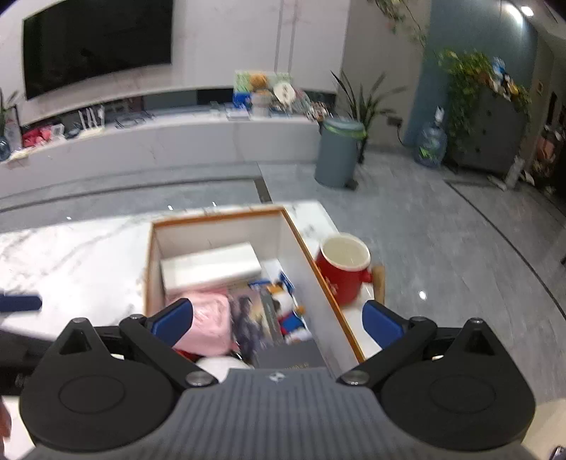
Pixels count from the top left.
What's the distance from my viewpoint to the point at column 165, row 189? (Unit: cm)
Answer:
143 centimetres
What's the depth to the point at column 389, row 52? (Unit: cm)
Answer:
161 centimetres
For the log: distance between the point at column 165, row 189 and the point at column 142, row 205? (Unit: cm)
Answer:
19 centimetres
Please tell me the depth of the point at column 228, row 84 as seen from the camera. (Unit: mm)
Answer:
1590 millimetres
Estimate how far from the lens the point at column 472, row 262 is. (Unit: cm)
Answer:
110 centimetres
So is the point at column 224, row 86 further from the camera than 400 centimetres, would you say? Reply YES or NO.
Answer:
NO
